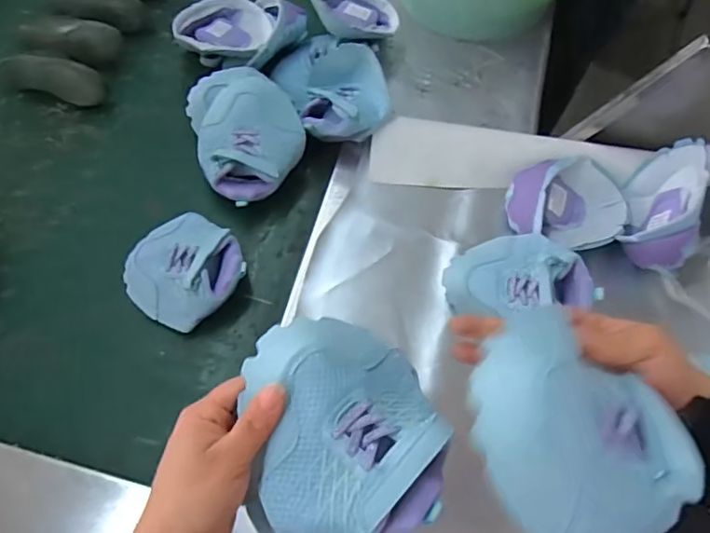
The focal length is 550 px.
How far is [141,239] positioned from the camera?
65.0 cm

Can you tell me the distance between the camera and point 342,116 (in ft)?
2.216

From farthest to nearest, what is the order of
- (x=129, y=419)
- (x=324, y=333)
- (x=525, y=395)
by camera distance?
(x=129, y=419), (x=324, y=333), (x=525, y=395)

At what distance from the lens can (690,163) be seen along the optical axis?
61.9 cm

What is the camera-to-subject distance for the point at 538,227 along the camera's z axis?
2.045 feet

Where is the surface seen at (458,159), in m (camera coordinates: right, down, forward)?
(0.128, -0.131, 0.677)

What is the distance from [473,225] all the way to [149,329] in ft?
1.340

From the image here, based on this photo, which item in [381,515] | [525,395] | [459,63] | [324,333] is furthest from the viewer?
[459,63]

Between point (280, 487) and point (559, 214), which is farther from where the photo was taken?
point (559, 214)

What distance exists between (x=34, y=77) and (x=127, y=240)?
261 mm

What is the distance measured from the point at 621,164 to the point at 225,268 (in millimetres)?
488

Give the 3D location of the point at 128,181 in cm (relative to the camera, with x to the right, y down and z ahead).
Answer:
(-28.9, -10.9, 70.0)

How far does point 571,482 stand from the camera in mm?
275

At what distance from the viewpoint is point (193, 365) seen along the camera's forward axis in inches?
24.18

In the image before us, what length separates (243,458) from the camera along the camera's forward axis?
0.322 m

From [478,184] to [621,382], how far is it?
0.408 meters

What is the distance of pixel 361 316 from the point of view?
24.38 inches

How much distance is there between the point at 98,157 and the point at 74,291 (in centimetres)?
19.0

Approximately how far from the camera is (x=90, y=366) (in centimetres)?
60.5

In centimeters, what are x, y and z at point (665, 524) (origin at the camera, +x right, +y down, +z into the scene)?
(16.2, 13.5, 28.7)

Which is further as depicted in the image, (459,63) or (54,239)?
(459,63)

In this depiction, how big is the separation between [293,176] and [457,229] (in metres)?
0.224

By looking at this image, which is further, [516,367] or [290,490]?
[290,490]
